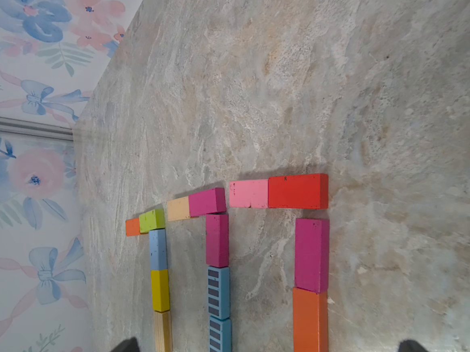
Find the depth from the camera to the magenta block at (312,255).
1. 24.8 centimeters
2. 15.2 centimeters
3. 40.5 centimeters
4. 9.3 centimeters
1
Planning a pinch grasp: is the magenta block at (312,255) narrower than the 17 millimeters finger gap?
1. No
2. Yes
1
